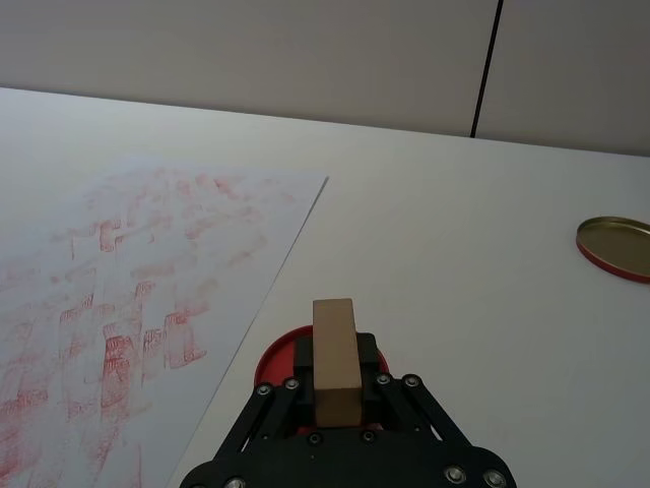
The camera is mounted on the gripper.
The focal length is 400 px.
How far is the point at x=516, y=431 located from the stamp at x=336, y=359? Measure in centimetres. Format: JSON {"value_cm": 9.6}
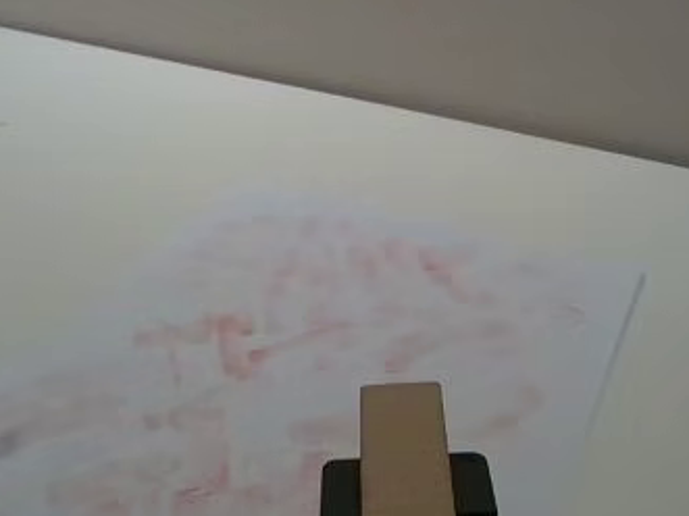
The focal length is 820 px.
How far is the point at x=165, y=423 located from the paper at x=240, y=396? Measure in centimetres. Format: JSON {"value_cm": 2.9}
